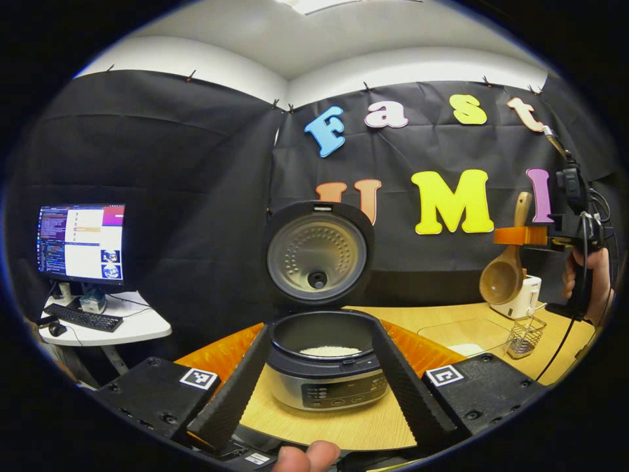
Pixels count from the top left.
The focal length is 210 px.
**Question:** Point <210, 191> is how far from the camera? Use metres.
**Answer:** That's 0.879 metres.

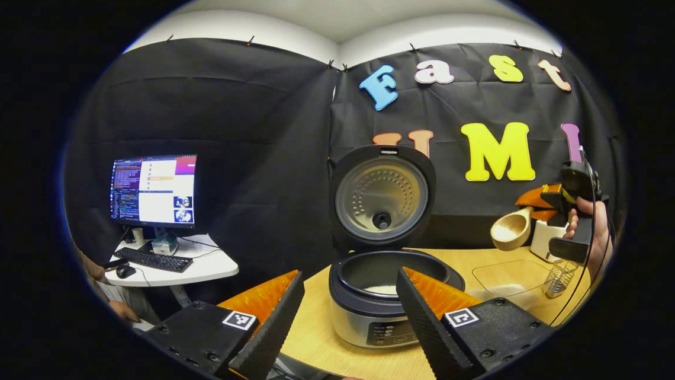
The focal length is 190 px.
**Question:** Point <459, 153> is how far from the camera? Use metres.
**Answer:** That's 0.661 metres.

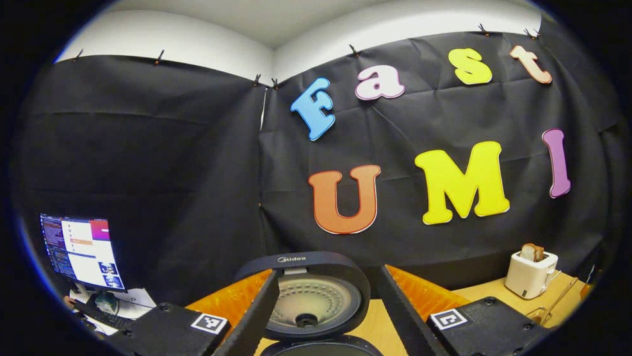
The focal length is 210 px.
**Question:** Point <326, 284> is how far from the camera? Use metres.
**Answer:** That's 0.241 metres.

